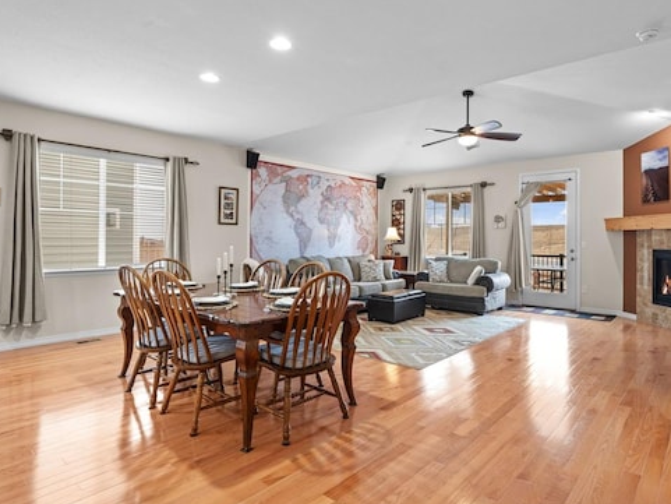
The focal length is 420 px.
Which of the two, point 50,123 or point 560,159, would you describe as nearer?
point 50,123

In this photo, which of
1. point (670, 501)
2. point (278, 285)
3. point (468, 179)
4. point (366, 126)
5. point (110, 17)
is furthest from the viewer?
point (468, 179)

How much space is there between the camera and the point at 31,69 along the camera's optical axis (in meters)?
3.58

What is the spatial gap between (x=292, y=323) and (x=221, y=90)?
2604mm

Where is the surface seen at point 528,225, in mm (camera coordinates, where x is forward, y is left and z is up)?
(7648, -3553, 495)

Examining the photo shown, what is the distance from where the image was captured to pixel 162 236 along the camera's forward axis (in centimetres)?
576

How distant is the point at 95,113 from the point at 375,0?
3820 millimetres

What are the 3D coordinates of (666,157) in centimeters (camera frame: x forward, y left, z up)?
(575, -466, 134)

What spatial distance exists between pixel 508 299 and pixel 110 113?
697 cm

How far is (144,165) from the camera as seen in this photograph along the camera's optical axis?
219 inches

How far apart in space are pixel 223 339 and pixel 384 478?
151 cm

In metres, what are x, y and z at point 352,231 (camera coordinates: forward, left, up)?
(8.85, -0.36, 0.45)

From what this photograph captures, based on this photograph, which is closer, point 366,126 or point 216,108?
point 216,108

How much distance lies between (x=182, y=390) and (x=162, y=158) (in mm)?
3464

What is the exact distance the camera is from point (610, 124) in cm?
580

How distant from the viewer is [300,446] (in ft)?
8.29

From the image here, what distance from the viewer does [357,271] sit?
7.81 meters

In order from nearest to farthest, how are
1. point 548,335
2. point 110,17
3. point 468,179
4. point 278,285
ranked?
point 110,17
point 278,285
point 548,335
point 468,179

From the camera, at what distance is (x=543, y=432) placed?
267 cm

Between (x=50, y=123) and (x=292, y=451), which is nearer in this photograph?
(x=292, y=451)

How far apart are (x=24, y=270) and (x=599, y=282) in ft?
26.2

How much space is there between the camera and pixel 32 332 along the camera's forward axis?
4.77m

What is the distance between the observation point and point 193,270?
238 inches
